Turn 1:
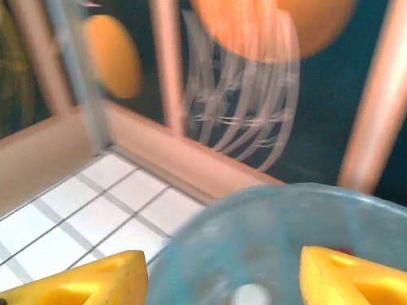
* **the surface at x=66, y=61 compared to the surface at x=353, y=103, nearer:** surface at x=353, y=103
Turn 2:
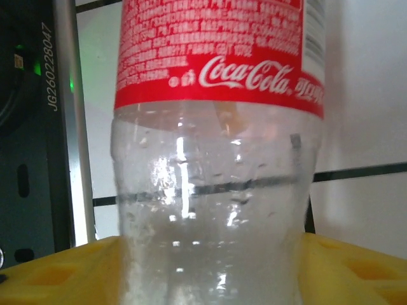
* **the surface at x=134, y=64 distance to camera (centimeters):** 6.4
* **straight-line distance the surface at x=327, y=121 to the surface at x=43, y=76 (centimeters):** 13.3
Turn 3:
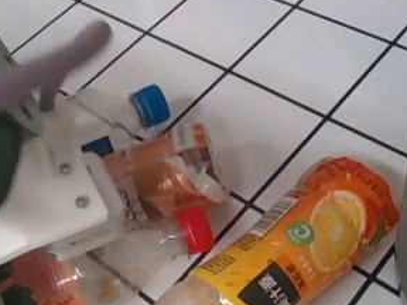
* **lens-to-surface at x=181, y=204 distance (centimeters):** 37.1
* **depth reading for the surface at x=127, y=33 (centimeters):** 54.9
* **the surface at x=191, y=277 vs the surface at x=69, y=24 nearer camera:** surface at x=191, y=277
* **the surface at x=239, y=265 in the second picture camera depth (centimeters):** 7.2
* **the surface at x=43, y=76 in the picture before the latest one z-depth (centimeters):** 12.1
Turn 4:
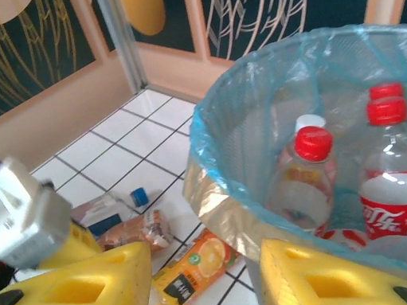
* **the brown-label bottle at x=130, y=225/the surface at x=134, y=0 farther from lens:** surface at x=134, y=0
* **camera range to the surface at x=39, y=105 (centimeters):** 72.7
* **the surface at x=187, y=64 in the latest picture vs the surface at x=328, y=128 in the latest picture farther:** surface at x=187, y=64 in the latest picture
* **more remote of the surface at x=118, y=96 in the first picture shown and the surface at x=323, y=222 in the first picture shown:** surface at x=118, y=96 in the first picture shown
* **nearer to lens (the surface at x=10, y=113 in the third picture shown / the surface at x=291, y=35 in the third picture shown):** surface at x=10, y=113 in the third picture shown
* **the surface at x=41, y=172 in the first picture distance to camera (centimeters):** 75.6
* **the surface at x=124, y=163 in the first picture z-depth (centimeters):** 76.1
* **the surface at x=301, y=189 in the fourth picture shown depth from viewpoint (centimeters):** 28.6
